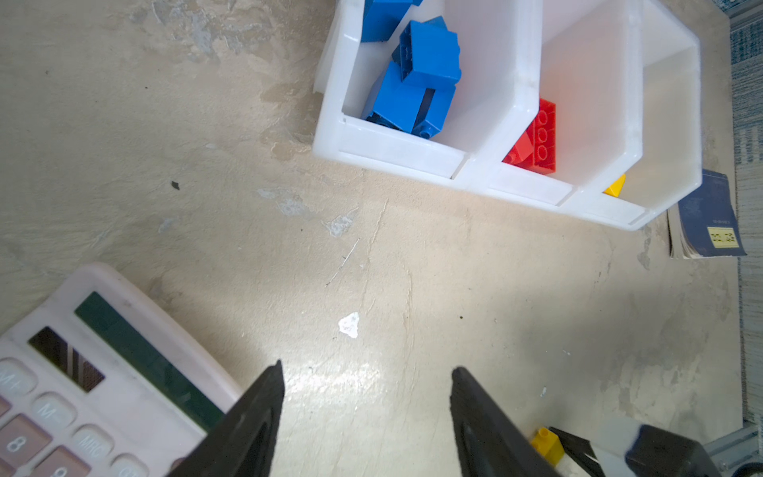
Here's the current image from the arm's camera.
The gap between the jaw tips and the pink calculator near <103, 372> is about 13.0 cm.
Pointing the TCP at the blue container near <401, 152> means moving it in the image up.
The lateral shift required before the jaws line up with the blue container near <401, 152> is 2.4 cm right.
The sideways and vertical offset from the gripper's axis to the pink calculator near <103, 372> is 12.5 cm left and 2.6 cm down.
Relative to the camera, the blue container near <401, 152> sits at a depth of 17.8 cm.
